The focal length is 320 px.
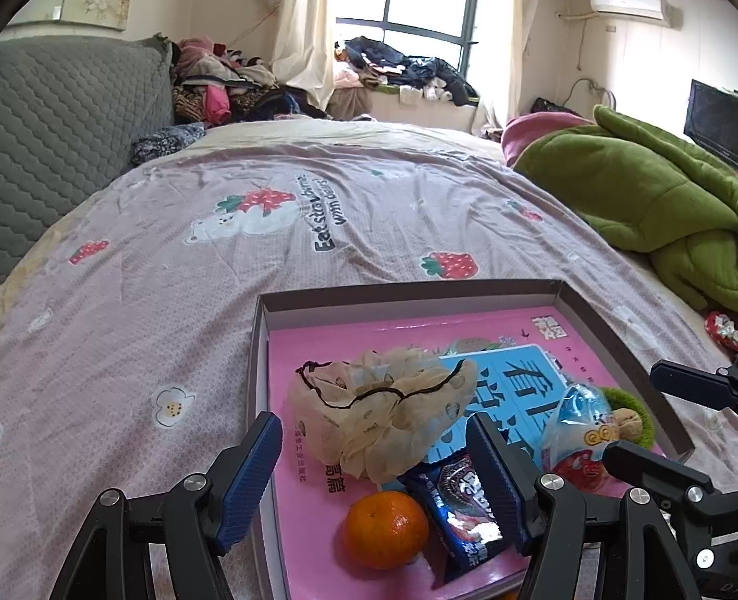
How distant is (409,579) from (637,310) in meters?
0.43

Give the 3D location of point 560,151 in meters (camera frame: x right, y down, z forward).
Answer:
(0.442, -0.363, 0.602)

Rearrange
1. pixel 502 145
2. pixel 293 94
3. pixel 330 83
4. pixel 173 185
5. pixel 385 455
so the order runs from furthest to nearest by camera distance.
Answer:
pixel 330 83 → pixel 293 94 → pixel 502 145 → pixel 173 185 → pixel 385 455

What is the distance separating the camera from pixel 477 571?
0.371 ft

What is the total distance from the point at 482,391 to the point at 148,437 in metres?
0.23

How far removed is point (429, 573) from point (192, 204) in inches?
20.75

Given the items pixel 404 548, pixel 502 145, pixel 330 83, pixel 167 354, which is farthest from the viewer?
pixel 330 83

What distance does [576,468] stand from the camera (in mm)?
125

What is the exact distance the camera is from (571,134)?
588mm

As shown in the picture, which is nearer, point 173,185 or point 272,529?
point 272,529

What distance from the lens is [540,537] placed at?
0.05 m

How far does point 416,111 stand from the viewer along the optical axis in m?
2.41

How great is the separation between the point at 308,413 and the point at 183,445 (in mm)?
89

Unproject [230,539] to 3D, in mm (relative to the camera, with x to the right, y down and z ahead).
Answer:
(-36, 59, 59)

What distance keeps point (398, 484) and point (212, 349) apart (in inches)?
6.46

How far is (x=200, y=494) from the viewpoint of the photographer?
6.4 centimetres

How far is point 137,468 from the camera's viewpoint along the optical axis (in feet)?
0.45

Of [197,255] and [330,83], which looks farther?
[330,83]

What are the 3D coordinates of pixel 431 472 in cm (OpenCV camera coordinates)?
(3.1, 8.5, 14.2)

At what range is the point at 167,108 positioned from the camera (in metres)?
1.08

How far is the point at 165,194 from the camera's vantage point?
469mm

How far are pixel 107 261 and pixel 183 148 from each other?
849mm
